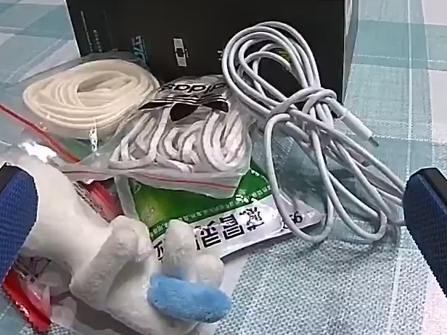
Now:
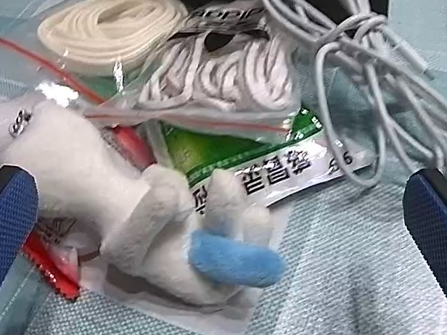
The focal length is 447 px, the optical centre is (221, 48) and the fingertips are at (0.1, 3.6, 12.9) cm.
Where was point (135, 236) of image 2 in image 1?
[99, 272]
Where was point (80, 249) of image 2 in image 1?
[53, 287]
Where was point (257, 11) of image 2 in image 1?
[220, 85]
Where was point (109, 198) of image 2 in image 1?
[80, 241]
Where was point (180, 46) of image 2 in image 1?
[149, 115]
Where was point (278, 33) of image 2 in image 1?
[237, 105]
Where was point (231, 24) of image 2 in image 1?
[196, 96]
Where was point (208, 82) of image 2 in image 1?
[170, 146]
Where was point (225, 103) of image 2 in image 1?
[184, 164]
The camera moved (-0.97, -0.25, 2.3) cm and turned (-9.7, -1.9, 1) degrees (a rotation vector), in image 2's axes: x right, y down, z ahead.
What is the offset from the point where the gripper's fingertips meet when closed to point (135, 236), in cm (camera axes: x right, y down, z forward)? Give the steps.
Match in image 1: (99, 272)
Lens distortion: too large to triangulate
Depth ~ 11.8 cm
Right of the camera ~ -2.5 cm
Down from the camera ~ 5.4 cm
From the fingertips = (right, down, depth) - fingertips = (-2.5, 5.4, 11.8) - (0.1, 3.6, 12.9) = (-2.6, 1.8, -1.1) cm
Between the fingers? maybe
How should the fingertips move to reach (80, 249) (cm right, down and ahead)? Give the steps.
Match in image 1: (53, 287)
Lens distortion: too large to triangulate
Depth ~ 14.7 cm
Right of the camera ~ -5.2 cm
Down from the camera ~ 7.4 cm
From the fingertips = (right, down, depth) - fingertips = (-5.2, 7.4, 14.7) - (0.1, 3.6, 12.9) = (-5.3, 3.8, 1.8) cm
Between the fingers? no
